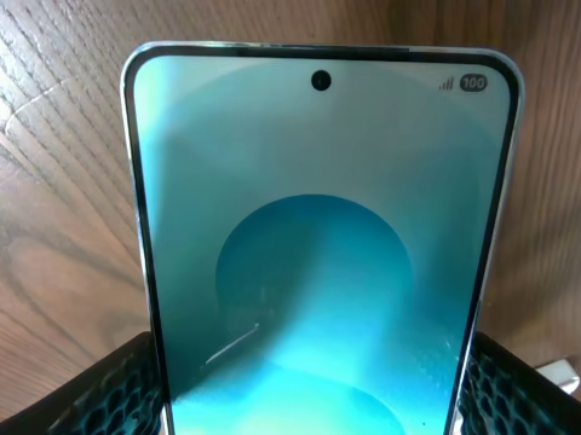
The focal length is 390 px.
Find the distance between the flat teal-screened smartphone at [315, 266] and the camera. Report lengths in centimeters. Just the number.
8.3
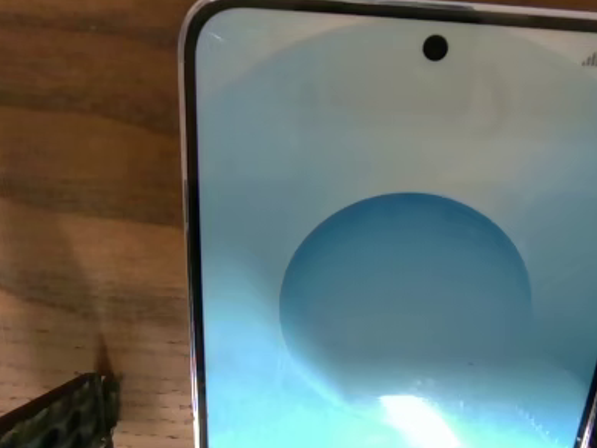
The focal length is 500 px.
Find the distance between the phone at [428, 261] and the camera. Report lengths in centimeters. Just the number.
7.9
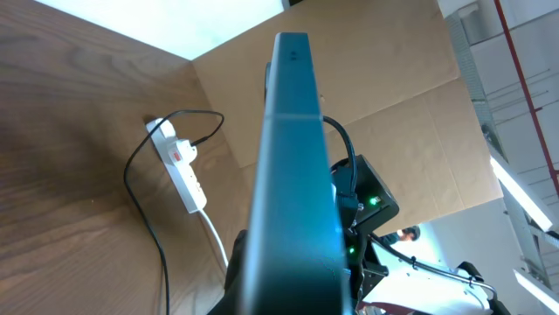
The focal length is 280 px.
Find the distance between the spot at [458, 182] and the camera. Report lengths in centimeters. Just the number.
91.5
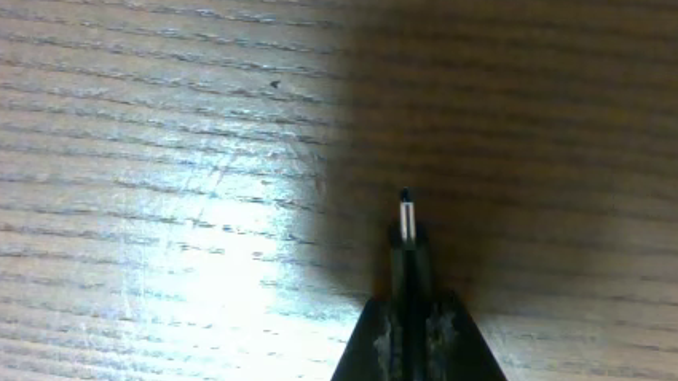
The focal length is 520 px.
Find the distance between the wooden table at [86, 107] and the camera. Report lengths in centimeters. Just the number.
9.3
